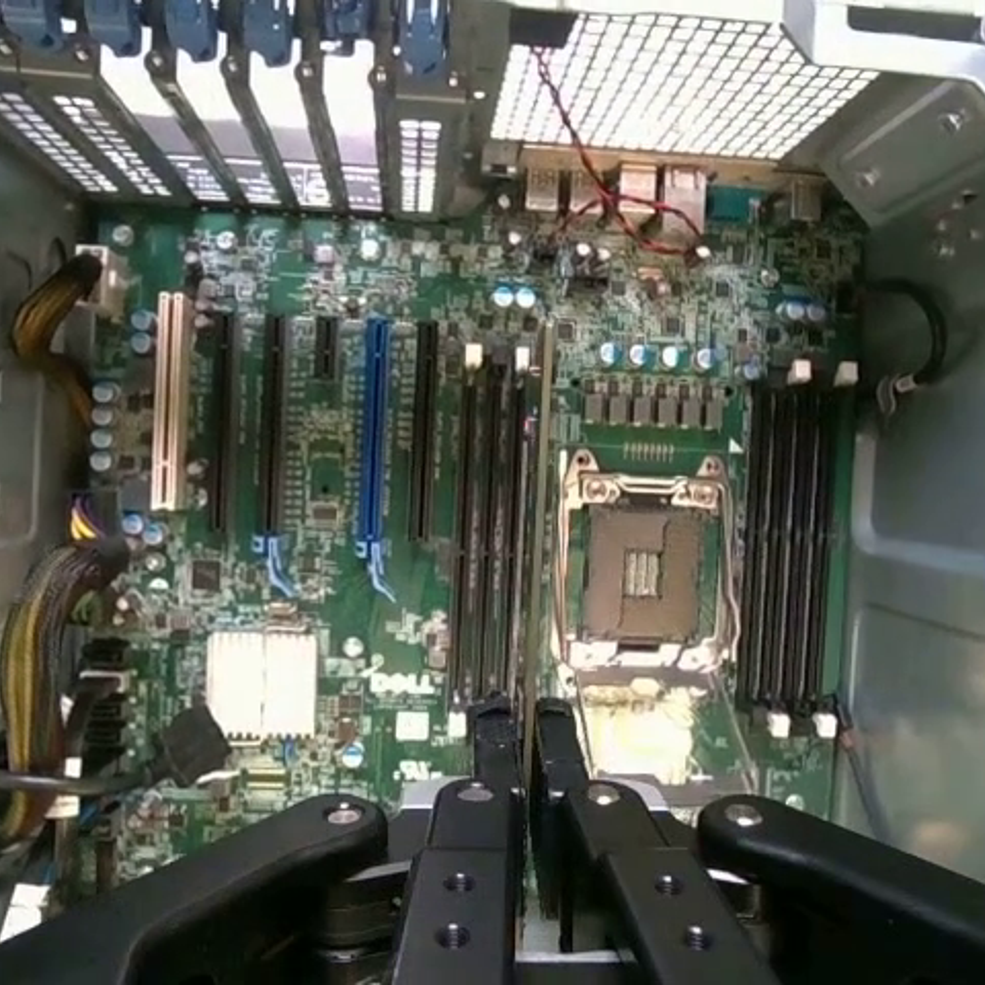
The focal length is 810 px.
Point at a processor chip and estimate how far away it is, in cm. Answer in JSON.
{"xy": [643, 563], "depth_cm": 34.2}
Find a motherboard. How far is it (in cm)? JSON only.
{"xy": [419, 470], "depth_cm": 33.3}
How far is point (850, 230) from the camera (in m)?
0.34
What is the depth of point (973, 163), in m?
0.23
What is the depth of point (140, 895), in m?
0.08
